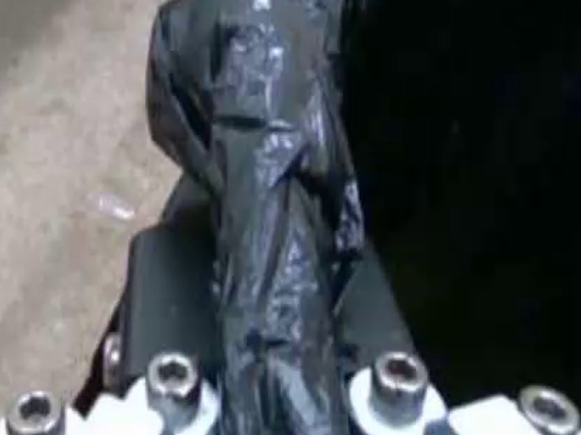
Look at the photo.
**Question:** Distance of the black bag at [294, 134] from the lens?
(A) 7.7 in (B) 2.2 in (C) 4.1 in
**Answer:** (C)

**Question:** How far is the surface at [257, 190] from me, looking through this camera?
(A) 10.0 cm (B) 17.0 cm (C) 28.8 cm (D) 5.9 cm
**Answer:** (A)

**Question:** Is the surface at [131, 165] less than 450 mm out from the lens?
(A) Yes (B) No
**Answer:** (B)

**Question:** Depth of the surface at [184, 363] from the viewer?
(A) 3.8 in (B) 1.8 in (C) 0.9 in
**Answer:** (A)

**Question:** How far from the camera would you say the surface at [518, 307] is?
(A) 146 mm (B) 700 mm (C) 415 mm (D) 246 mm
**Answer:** (D)

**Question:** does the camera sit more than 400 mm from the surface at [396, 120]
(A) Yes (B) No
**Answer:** (B)

